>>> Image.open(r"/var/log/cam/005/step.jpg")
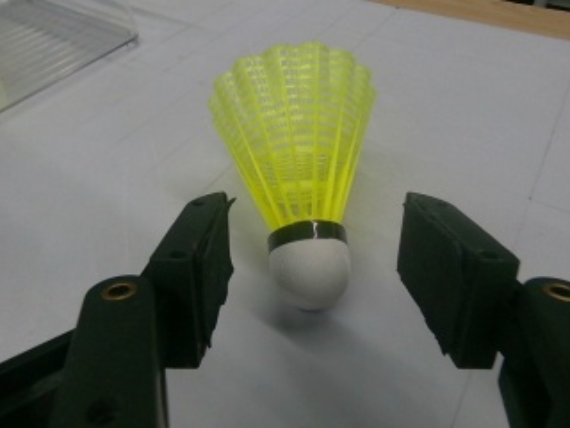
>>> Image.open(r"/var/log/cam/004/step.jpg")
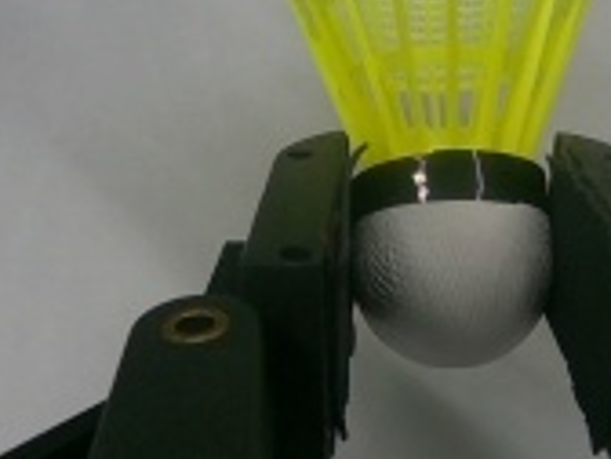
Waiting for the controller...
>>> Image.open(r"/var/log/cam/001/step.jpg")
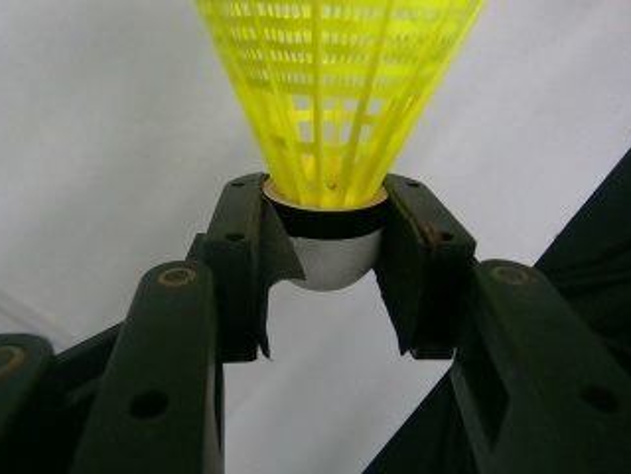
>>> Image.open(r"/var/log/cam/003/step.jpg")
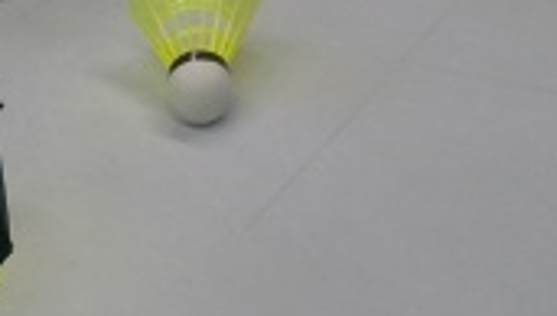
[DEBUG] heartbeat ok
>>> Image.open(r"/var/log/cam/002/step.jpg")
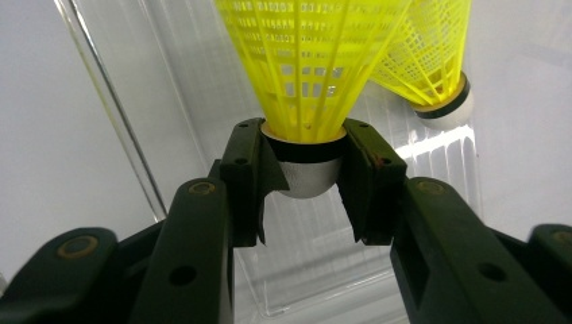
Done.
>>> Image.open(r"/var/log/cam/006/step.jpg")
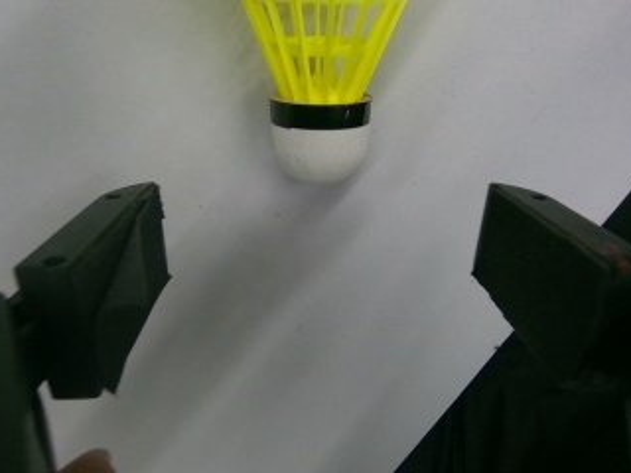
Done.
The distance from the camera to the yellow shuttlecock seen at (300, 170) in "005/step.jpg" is 124 mm.
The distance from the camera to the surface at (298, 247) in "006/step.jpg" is 137 mm.
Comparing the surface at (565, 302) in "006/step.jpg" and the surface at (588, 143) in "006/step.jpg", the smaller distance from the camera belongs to the surface at (565, 302) in "006/step.jpg".
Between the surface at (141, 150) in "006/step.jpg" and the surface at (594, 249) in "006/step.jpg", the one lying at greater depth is the surface at (141, 150) in "006/step.jpg".
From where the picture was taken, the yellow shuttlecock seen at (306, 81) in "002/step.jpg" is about 80 mm away.
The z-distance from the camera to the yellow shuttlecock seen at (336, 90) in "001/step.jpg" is 77 mm.
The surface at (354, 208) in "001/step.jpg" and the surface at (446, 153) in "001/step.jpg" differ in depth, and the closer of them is the surface at (354, 208) in "001/step.jpg".
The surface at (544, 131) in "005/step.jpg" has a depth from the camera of 185 mm.
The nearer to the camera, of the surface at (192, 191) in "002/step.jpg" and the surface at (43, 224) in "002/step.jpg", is the surface at (192, 191) in "002/step.jpg".
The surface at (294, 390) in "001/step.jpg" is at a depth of 186 mm.
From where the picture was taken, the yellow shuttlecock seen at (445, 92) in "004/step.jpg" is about 84 mm away.
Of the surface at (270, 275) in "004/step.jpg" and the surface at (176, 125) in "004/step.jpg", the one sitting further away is the surface at (176, 125) in "004/step.jpg".
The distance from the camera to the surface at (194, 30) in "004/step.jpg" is 185 mm.
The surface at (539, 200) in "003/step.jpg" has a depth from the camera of 248 mm.
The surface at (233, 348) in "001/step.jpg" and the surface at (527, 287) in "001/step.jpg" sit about 55 mm from each other.
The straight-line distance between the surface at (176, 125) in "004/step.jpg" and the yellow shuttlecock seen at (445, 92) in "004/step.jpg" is 96 mm.
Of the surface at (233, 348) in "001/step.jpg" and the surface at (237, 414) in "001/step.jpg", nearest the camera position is the surface at (233, 348) in "001/step.jpg".
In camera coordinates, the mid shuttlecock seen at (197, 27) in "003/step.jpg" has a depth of 298 mm.
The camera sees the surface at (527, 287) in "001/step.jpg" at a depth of 76 mm.
